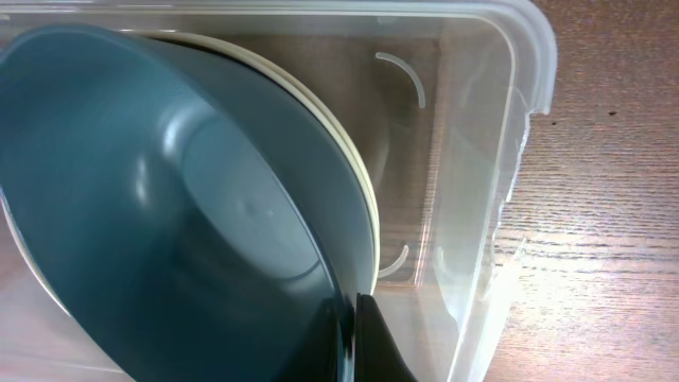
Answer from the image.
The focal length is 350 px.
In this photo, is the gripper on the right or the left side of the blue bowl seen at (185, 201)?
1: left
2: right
2
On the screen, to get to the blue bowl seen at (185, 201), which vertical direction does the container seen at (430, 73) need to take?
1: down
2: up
1
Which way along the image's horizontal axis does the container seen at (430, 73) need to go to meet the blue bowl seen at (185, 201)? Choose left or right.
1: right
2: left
2
